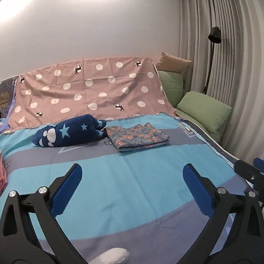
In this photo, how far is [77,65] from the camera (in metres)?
0.972

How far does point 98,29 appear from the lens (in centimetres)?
93.0

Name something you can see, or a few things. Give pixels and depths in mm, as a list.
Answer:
- pink dotted sheet [91, 95]: 940 mm
- rolled navy star-print garment [68, 133]: 457 mm
- folded floral garment [138, 137]: 486 mm
- blue bedspread [132, 179]: 319 mm
- floor lamp [214, 36]: 626 mm

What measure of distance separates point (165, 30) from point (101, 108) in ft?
4.265

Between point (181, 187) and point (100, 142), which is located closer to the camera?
point (181, 187)

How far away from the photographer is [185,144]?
21.18 inches

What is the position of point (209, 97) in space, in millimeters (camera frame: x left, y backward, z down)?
(-707, -955, -308)

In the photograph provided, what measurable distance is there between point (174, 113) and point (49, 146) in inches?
35.16

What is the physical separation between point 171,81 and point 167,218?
1.287 meters

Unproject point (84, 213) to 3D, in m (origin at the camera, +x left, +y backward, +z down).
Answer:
(0.103, -0.217, 0.178)

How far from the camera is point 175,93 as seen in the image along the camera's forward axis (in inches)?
49.23

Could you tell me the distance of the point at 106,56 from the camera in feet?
3.564

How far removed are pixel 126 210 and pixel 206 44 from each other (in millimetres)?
1548

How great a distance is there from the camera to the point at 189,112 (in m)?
1.085

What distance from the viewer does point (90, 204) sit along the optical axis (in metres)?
0.239

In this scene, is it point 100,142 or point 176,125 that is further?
point 176,125

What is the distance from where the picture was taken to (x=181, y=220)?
8.16 inches

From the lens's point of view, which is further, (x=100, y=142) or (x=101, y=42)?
(x=101, y=42)
